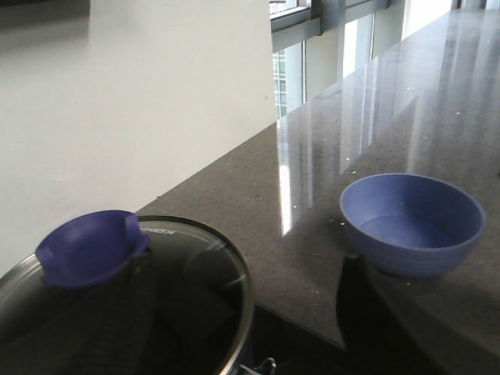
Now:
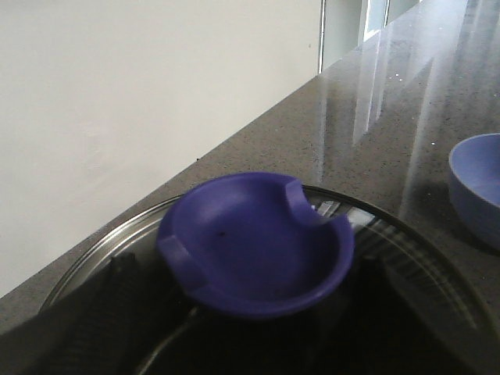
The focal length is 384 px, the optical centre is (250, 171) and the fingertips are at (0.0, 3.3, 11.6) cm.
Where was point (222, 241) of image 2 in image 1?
[82, 252]
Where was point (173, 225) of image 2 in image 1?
[48, 242]
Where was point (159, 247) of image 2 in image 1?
[39, 254]
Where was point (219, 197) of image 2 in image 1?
[83, 226]
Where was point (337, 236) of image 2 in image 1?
[138, 246]
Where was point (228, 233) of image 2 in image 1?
[87, 248]
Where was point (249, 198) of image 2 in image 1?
[102, 226]
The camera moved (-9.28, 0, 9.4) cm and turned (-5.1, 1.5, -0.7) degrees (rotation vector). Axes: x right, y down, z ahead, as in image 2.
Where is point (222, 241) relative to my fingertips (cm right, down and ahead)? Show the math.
Same point in image 1: (82, 252)
Lens distortion: small
Without the rotation = (82, 252) rotated by (5.1, -1.5, 0.7) degrees = (72, 216)
Parallax in x = 72 - 222 = -150 px
Pixels from centre = 72 - 250 = -178 px
Depth = (focal length * move right - pixels from centre * move ahead) / parallax = (384 * (-9.28) - (-178) * 9.4) / (-150) = (-3563.52 - (-1673.2)) / (-150) = -1890.32 / (-150) = 12.6 cm
Right of the camera = (x - centre x) * depth / focal length = (222 - 250) * 12.6 / 384 = -0.9 cm
Down from the camera = (y - centre y) * depth / focal length = (241 - 171) * 12.6 / 384 = 2.3 cm
From the fingertips = (right, down, depth) - fingertips = (-0.9, 2.3, 12.6) - (0.0, 3.3, 11.6) = (-0.9, -1.0, 1.0) cm
If I closed now, would that point be between the fingertips? maybe
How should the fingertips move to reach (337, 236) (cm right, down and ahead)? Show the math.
Same point in image 1: (138, 246)
Lens distortion: small
Without the rotation = (138, 246) rotated by (5.1, -1.5, 0.7) degrees = (128, 210)
Parallax in x = 128 - 337 = -209 px
Pixels from centre = 128 - 250 = -122 px
Depth = (focal length * move right - pixels from centre * move ahead) / parallax = (384 * (-9.28) - (-122) * 9.4) / (-209) = (-3563.52 - (-1146.8)) / (-209) = -2416.72 / (-209) = 11.6 cm
Right of the camera = (x - centre x) * depth / focal length = (337 - 250) * 11.6 / 384 = 2.6 cm
Down from the camera = (y - centre y) * depth / focal length = (236 - 171) * 11.6 / 384 = 2.0 cm
From the fingertips = (right, down, depth) - fingertips = (2.6, 2.0, 11.6) - (0.0, 3.3, 11.6) = (2.6, -1.3, 0.0) cm
If I closed now, would that point be between the fingertips? maybe
